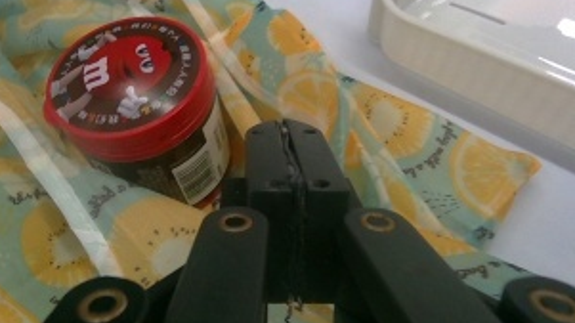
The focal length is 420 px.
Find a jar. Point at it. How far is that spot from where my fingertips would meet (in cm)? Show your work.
Where the fingertips would meet: pixel (278, 155), depth ~ 11.2 cm
Jar: pixel (132, 106), depth ~ 14.9 cm
Ahead = object depth - fingertip depth = 14.9 - 11.2 = 3.7 cm
Right of the fingertips ~ -4.9 cm
Down from the fingertips ~ -1.6 cm
Straight-line distance = sqrt(ahead**2 + right**2 + down**2) = sqrt(3.7**2 + (-4.9)**2 + (-1.6)**2) = 6.3 cm
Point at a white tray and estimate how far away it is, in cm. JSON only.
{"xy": [512, 12], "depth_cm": 26.0}
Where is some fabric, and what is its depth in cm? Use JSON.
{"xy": [0, 222], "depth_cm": 16.5}
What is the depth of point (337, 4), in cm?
28.4
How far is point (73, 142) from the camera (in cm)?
15.7
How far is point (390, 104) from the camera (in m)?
0.209
